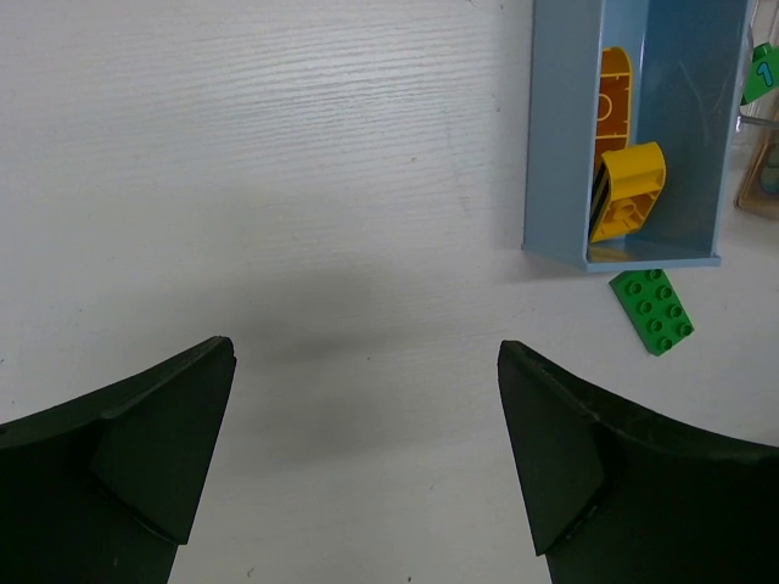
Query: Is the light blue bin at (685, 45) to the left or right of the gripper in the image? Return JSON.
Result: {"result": "right"}
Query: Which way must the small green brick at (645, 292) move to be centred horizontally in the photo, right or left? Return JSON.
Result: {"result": "left"}
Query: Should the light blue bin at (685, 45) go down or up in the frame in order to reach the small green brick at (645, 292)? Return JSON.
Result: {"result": "down"}
